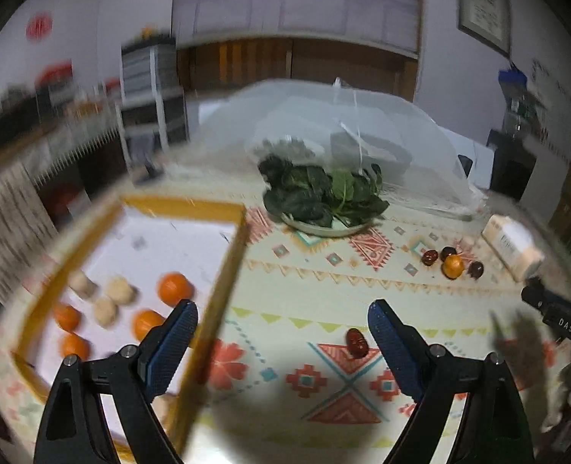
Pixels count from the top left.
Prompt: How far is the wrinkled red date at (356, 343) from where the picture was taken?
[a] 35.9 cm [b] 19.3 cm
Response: b

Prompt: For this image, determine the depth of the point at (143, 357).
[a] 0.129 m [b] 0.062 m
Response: b

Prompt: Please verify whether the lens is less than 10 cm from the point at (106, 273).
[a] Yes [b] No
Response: b

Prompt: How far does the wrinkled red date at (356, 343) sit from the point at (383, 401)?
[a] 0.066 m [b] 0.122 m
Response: a

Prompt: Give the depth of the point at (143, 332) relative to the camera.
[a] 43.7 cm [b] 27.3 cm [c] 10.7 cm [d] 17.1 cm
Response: d

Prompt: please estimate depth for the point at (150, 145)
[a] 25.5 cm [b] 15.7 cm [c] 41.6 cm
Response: c

